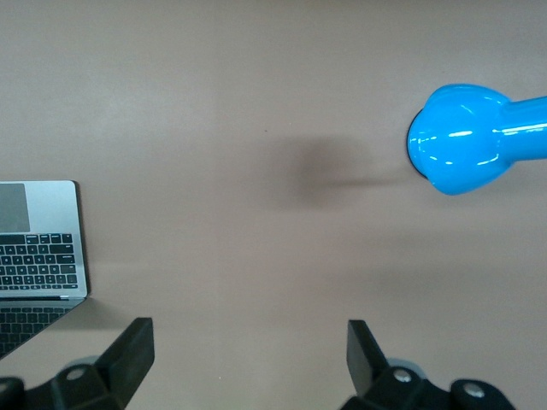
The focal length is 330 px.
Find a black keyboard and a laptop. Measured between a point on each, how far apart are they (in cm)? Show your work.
Black keyboard: at (37, 260), depth ≈ 57.6 cm
Laptop: at (44, 284), depth ≈ 58.3 cm
Difference across the image ≈ 4.3 cm
Depth difference = 58.3 - 57.6 = 0.7 cm
Distance = √(difference across the image² + depth difference²) = √(4.3² + 0.7²) = 4.4 cm
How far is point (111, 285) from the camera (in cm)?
59.4
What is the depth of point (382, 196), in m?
0.578
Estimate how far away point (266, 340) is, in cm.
61.4
